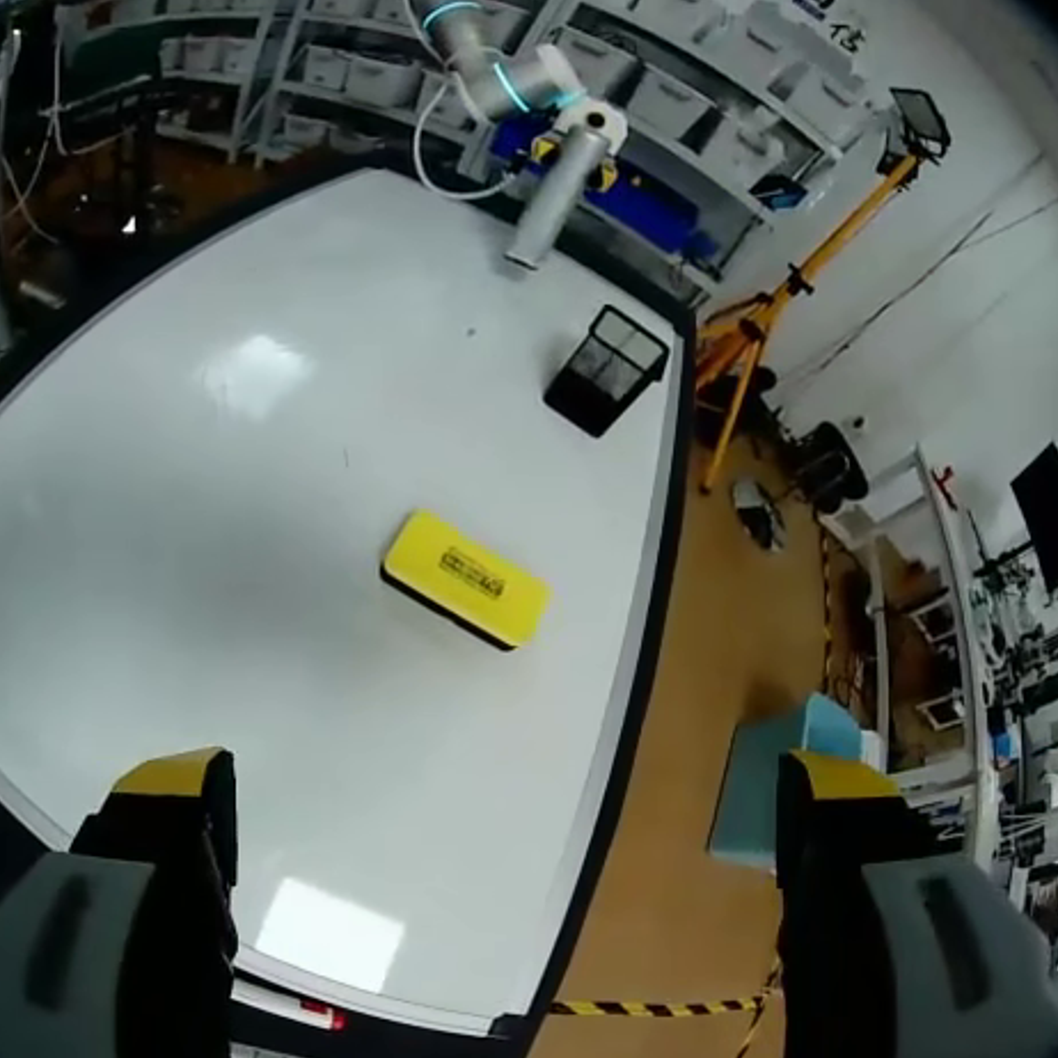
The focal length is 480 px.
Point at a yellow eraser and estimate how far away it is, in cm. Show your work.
Pixel: (436, 564)
Edge pixels: (395, 539), (537, 626)
Span in the image = sqrt((537 - 395)^2 + (626 - 539)^2) = 167 px
Physical span ≈ 11.0 cm
Depth = focal length * physical span / span in the image = 480 * 11.0 / 167 = 31.6 cm
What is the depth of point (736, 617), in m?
1.635
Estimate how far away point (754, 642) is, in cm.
161.8
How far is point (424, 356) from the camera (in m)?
0.426
